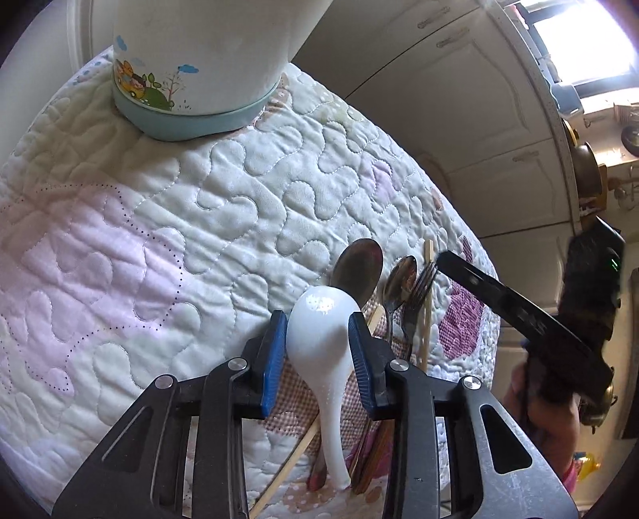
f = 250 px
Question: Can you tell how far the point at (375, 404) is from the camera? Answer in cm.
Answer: Approx. 6.7cm.

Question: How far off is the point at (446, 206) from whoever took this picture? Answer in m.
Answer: Approx. 0.233m.

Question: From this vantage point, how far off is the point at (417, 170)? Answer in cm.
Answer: Approx. 21.2cm.

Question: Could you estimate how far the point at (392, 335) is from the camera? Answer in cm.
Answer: Approx. 17.1cm.

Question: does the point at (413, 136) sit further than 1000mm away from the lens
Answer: No.

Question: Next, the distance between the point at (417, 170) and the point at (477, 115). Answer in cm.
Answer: Approx. 60.6cm.

